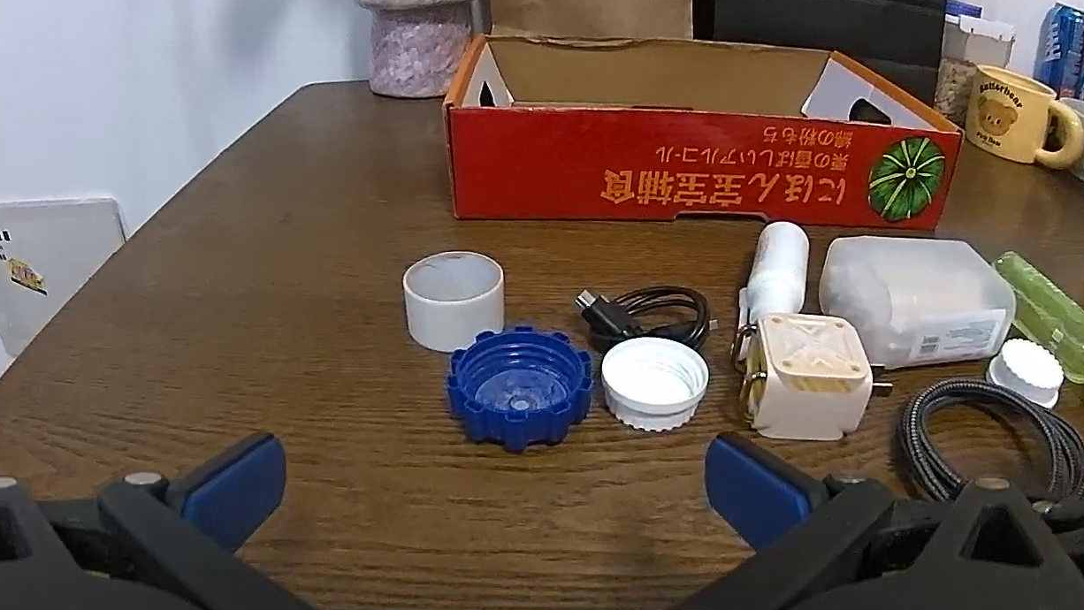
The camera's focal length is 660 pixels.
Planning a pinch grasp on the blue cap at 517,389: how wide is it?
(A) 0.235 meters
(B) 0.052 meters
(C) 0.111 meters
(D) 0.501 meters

B

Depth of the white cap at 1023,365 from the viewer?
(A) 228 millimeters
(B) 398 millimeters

A

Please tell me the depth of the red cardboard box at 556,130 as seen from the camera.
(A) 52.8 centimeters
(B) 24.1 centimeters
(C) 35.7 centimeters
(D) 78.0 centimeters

C

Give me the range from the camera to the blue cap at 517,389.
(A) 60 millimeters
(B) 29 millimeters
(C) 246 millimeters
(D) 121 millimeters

C

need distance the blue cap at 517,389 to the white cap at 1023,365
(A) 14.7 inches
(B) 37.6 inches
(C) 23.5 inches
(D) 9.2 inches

D

